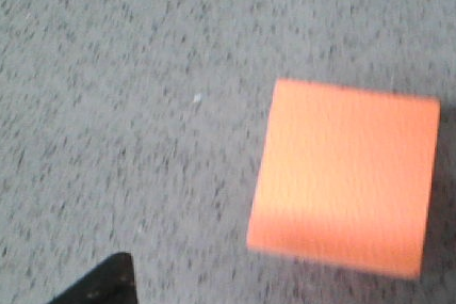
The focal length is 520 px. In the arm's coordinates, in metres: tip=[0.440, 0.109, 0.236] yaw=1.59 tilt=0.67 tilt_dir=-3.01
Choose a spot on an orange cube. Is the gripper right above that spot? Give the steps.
Orange cube: pixel (345, 177)
Going straight down, the gripper lands at: (339, 296)
Gap right in the picture ≈ 0.007 m
Gap up in the picture ≈ 0.038 m
Picture right, in the arm's axes = (cos(yaw), sin(yaw)) = (cos(1.59), sin(1.59)) = (-0.019, 1.000)
Picture up, in the arm's axes = (-sin(yaw), cos(yaw)) = (-1.000, -0.019)
Move = gap right × picture right + gap up × picture up = 0.007 × (-0.019, 1.000) + 0.038 × (-1.000, -0.019) = (-0.038, 0.006) m
New position = tip + move = (0.440, 0.109) + (-0.038, 0.006) = (0.402, 0.115) m
Distance to move = √((-0.038)² + 0.006²) = 0.038 m
Lined up (within 0.02 m)? 0.038 ≥ 0.02, so no
